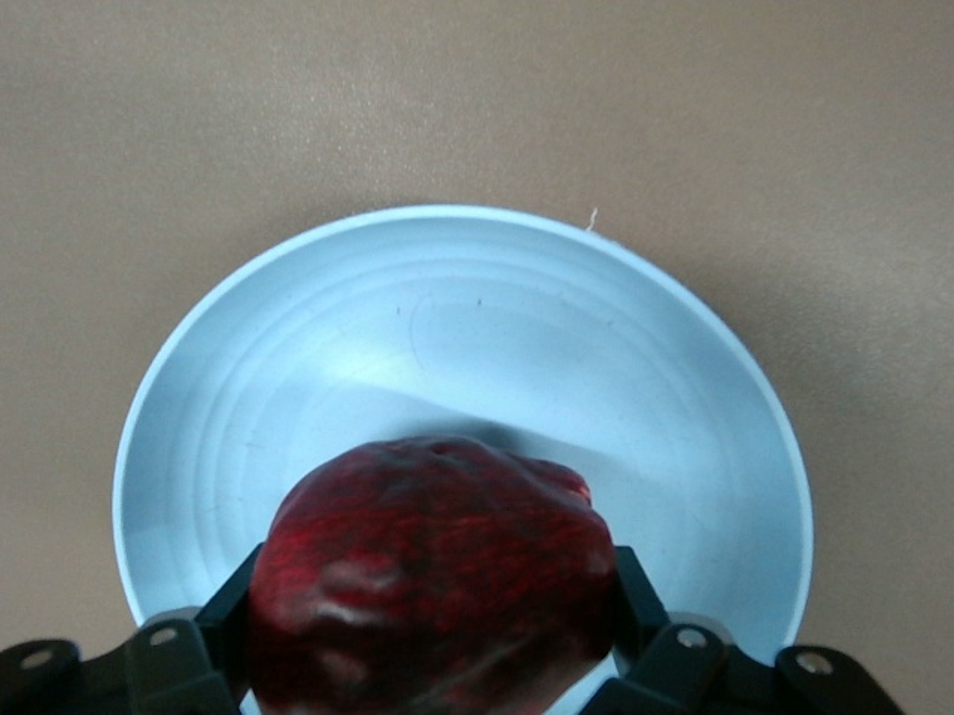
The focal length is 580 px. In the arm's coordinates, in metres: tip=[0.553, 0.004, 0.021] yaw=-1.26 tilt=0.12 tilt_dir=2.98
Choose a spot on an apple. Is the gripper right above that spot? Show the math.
Apple: at (433, 589)
Spot straight below the gripper: (455, 533)
Error right in the picture ≈ 0.004 m
Error up in the picture ≈ 0.030 m (measured in the arm's xy plane; from this camera angle, the point appears below the landing spot)
Picture right, in the arm's axes = (cos(yaw), sin(yaw)) = (cos(-1.26), sin(-1.26)) = (0.306, -0.952)
Picture up, in the arm's axes = (-sin(yaw), cos(yaw)) = (0.952, 0.306)
Move = error right * picture right + error up * picture up = 0.004 * (0.306, -0.952) + 0.030 * (0.952, 0.306) = (0.030, 0.005) m
Goal = tip + move = (0.553, 0.004) + (0.030, 0.005) = (0.583, 0.009) m
Distance to move = sqrt(0.030^2 + 0.005^2) = 0.030 m
Lined up (within 0.02 m)? 0.030 >= 0.02, so no
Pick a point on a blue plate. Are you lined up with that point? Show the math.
Blue plate: at (447, 343)
Spot straight below the gripper: (455, 533)
Error right in the picture ≈ 0.000 m
Error up in the picture ≈ 0.066 m
Picture right, in the arm's axes = (cos(yaw), sin(yaw)) = (cos(-1.26), sin(-1.26)) = (0.306, -0.952)
Picture up, in the arm's axes = (-sin(yaw), cos(yaw)) = (0.952, 0.306)
Move = error right * picture right + error up * picture up = 0.000 * (0.306, -0.952) + 0.066 * (0.952, 0.306) = (0.063, 0.020) m
Goal = tip + move = (0.553, 0.004) + (0.063, 0.020) = (0.616, 0.024) m
Distance to move = sqrt(0.063^2 + 0.020^2) = 0.066 m
Lined up (within 0.02 m)? 0.066 >= 0.02, so no
